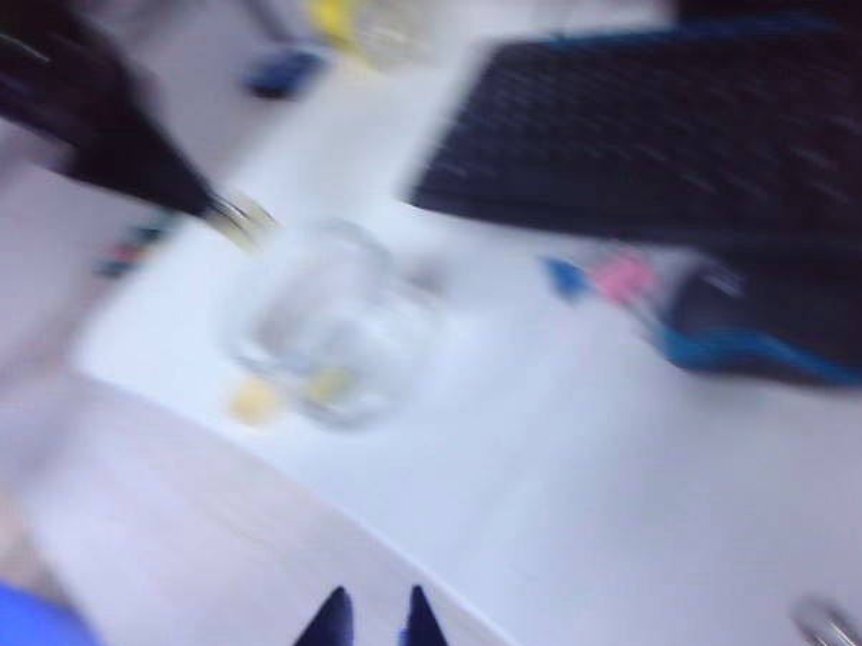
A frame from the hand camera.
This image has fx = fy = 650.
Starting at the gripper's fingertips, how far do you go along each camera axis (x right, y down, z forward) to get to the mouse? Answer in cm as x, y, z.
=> (13.9, -4.6, 15.1)
